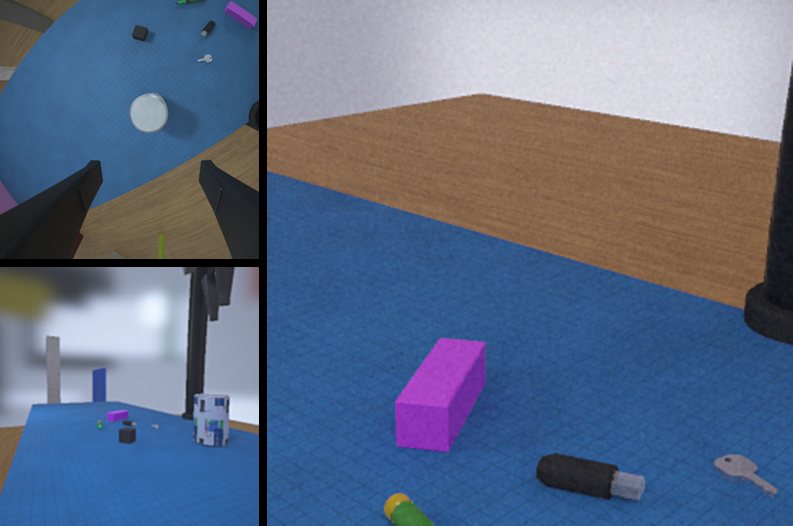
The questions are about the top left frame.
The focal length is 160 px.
From where this photo was taken, how far away is the cube at (x=140, y=33), in cm? Reply in plain English.
Answer: The depth is 32.4 centimetres.
If I'm looking through this camera, how far away is the key at (x=206, y=58), in cm? Reply in plain English.
Answer: Somewhere near 33.0 centimetres.
need distance the block at (x=240, y=15) to the key at (x=206, y=58)
Answer in cm. Reply in plain English.
Answer: 16.5 centimetres
How far off is the plug at (x=207, y=28) from whoever took this picture, in cm? Reply in plain English.
Answer: Around 29.8 centimetres.
